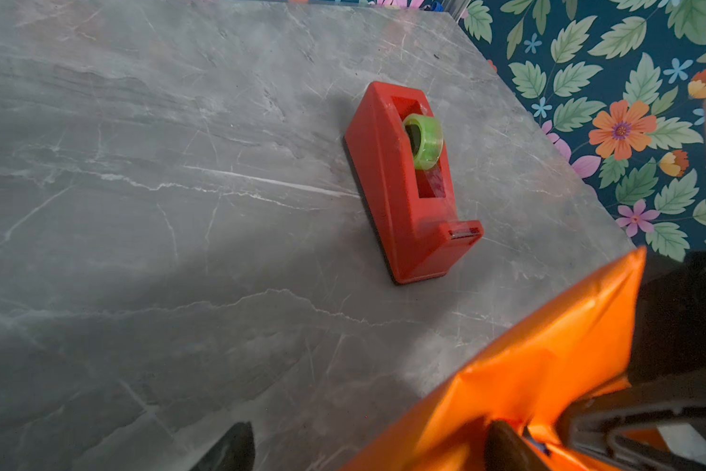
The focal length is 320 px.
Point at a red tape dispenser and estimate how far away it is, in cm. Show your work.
Pixel: (396, 144)
Endpoints: (364, 194), (448, 164)
Size in the image = √((448 - 364)² + (194 - 164)²) = 89 px
Real size ≈ 7.6 cm
Depth = focal length · real size / size in the image = 320 · 7.6 / 89 = 27.3 cm
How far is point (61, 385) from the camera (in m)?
0.16
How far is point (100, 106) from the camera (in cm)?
22.5
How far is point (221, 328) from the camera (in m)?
0.20
